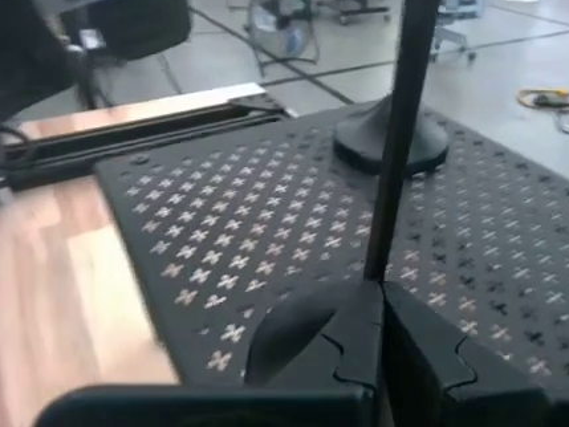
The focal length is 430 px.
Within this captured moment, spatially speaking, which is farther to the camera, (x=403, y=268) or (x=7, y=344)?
(x=7, y=344)

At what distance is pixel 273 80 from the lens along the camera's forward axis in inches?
121.77

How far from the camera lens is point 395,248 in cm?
17.7

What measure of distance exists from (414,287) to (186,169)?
13.5cm

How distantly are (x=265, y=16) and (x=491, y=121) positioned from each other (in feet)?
6.074

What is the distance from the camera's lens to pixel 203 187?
0.220 m

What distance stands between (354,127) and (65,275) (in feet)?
0.876

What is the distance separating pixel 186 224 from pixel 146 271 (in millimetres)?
30

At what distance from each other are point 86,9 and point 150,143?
0.332m

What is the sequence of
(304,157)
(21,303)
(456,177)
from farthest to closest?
(21,303) → (304,157) → (456,177)

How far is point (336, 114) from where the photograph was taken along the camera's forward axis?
0.931 ft

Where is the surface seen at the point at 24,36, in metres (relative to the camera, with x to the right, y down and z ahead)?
(-0.095, -0.065, 0.174)

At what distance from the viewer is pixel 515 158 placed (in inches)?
9.17

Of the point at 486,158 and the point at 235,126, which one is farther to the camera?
the point at 235,126

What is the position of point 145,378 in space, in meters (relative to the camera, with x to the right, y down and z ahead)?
(-0.089, 0.107, 0.290)

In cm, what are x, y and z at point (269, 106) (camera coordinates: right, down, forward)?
(-1.7, -14.3, 59.2)

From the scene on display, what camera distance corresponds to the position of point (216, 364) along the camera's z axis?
13.8 cm

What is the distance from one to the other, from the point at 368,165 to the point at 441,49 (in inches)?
159.26

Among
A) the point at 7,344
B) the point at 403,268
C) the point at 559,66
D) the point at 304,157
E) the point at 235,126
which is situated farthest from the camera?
the point at 559,66

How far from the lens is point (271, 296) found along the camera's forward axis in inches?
6.26

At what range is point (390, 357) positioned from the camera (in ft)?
0.278

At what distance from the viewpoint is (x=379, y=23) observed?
436.2 cm

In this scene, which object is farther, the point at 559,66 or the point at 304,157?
the point at 559,66
